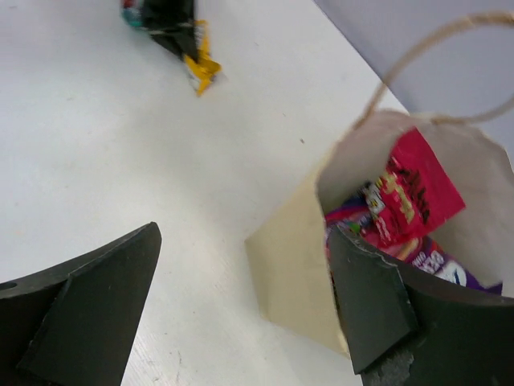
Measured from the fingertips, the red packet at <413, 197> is 20 centimeters away.
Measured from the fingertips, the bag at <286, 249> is 15 centimeters away.
